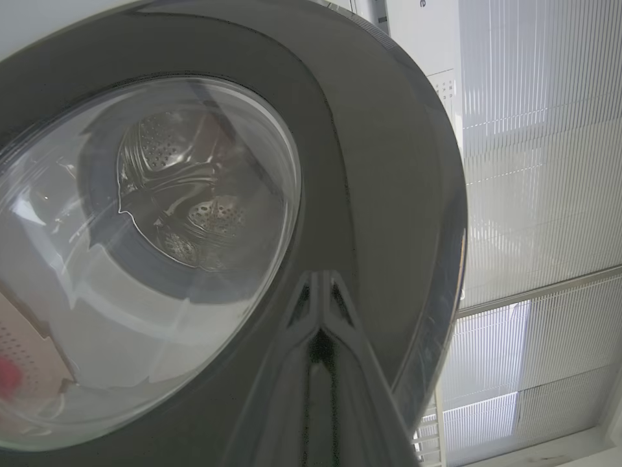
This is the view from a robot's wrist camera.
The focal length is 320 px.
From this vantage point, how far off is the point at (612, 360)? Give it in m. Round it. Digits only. 1.79
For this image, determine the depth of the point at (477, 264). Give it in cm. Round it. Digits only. 150
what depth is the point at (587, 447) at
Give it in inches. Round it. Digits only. 78
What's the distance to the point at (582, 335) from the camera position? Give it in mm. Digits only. 1701
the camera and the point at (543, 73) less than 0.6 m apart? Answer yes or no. No.
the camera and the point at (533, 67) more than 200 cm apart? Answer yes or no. No.
